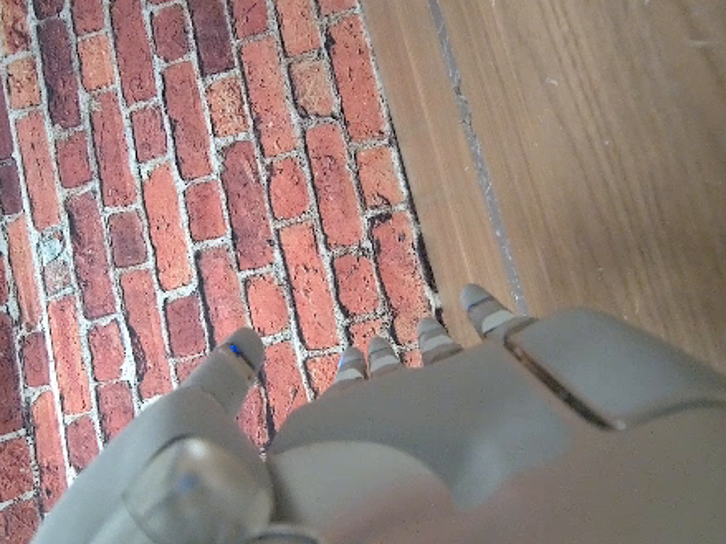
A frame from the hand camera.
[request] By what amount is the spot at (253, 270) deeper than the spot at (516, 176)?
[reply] Roughly 31.5 centimeters farther from the camera.
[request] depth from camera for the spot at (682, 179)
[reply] The camera is 12.8 centimeters from the spot at (682, 179).
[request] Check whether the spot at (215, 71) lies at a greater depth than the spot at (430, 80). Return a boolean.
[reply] true
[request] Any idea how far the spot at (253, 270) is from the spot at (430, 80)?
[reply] The distance is about 34.4 centimeters.
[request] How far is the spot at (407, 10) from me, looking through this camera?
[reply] Roughly 36.6 centimeters from the viewpoint.
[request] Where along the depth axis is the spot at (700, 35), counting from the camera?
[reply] Around 11.2 centimeters.
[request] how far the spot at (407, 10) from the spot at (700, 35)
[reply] Roughly 31.0 centimeters in a straight line.
